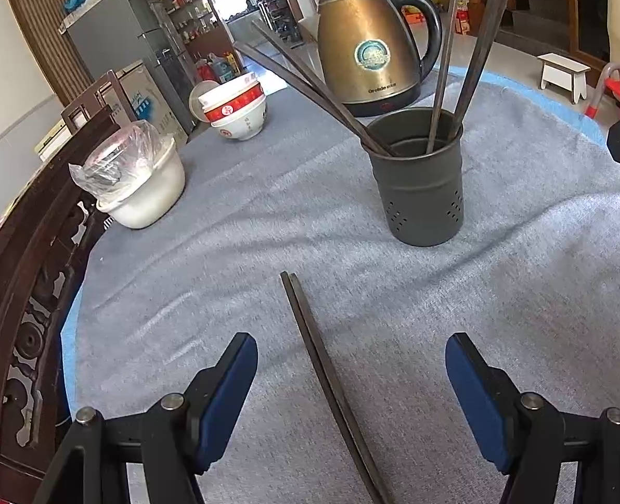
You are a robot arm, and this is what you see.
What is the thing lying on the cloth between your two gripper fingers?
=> A pair of dark chopsticks
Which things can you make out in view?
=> I can make out chopsticks, a dark holder, a golden kettle, stacked bowls, a white bowl with a plastic bag, a grey cloth, carved dark wood and a small white stool.
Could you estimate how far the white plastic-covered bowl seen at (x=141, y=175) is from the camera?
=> 43.8cm
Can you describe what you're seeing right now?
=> I see a table with a grey cloth in a home, holding a pair of chopsticks, a dark holder with more chopsticks, a golden kettle and some bowls, with my two gripper fingers in front.
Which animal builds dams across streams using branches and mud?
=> The beaver
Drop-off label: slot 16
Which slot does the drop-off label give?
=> The label gives slot 16.
